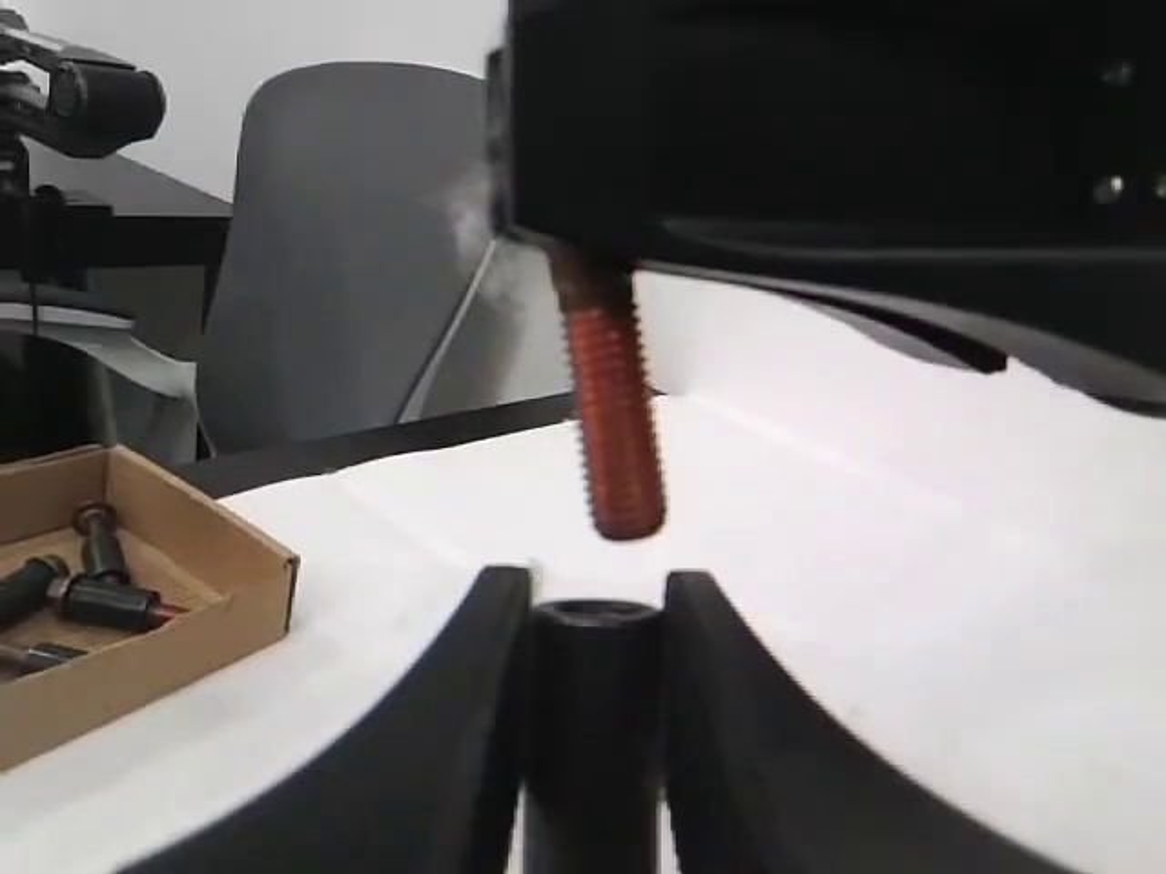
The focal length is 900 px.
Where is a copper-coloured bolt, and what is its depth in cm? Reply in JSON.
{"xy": [613, 428], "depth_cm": 9.1}
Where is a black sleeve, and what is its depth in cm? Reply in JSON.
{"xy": [594, 729], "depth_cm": 10.0}
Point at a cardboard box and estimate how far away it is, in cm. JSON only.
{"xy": [210, 567], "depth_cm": 44.4}
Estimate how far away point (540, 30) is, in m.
0.08
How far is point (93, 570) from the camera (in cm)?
41.7
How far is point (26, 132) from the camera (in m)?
1.01
